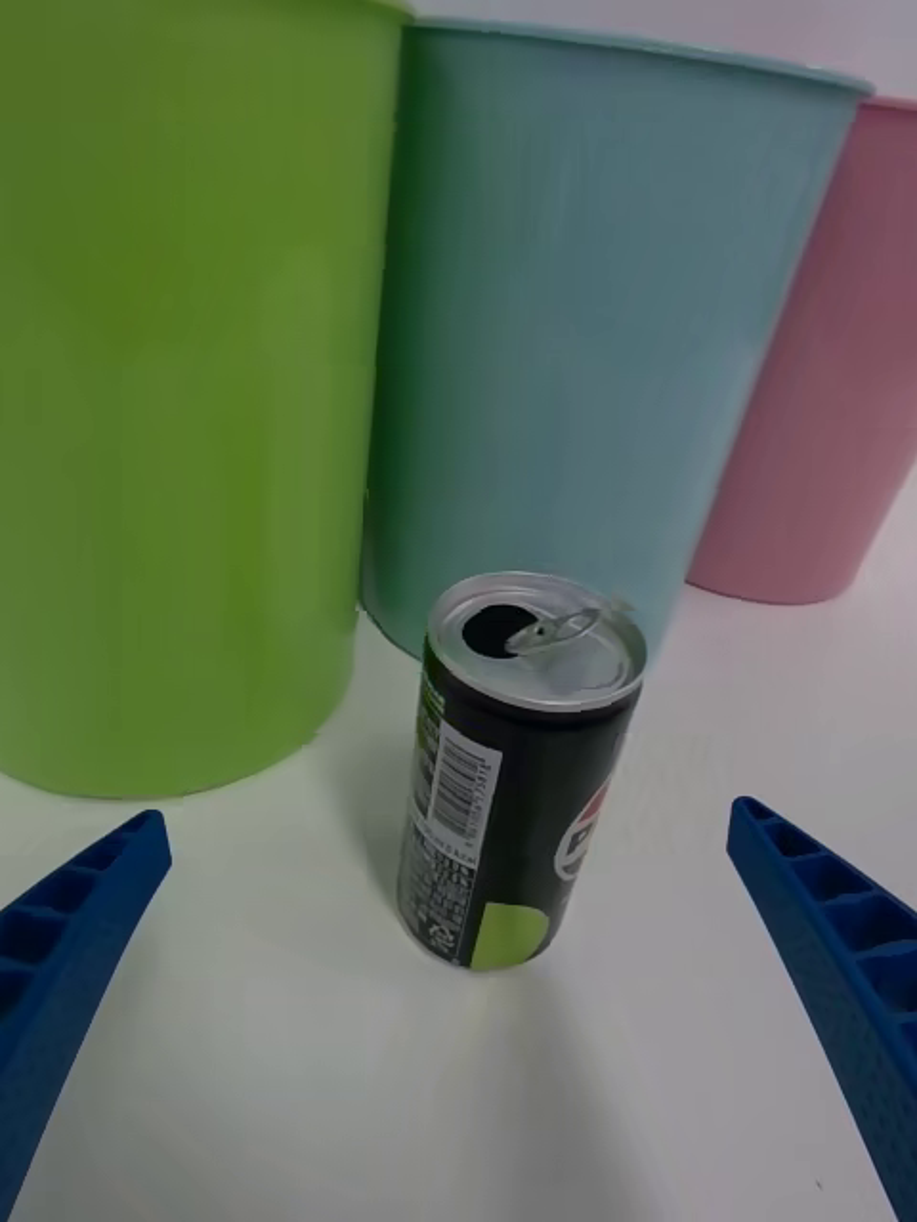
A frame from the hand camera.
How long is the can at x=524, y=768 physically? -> I make the can at x=524, y=768 about 11.2 cm.
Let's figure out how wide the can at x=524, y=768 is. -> About 4.7 cm, judging by the image.
